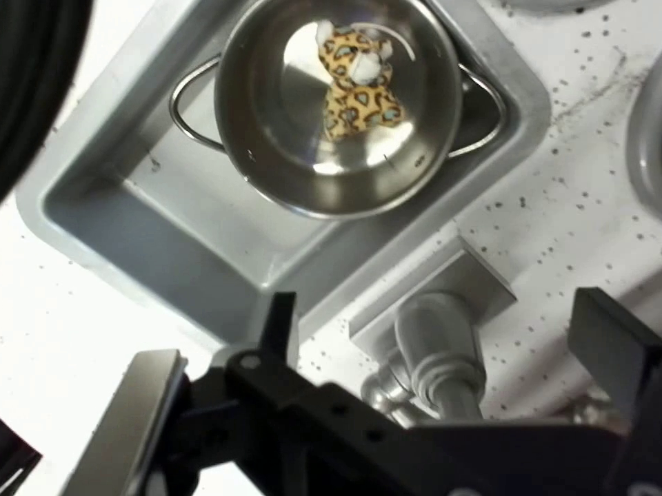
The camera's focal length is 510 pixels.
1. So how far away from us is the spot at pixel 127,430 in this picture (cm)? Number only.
8.6
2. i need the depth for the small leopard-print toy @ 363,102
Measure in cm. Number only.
30.0
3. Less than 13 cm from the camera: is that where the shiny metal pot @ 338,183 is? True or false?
False.
